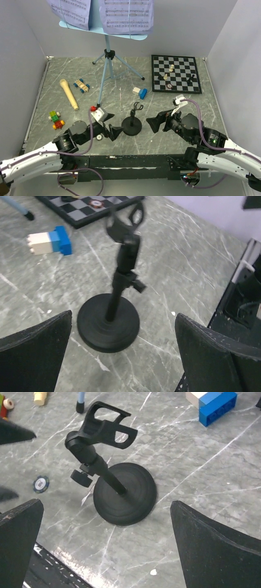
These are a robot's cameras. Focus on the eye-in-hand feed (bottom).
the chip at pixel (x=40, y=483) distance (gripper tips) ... 357 mm
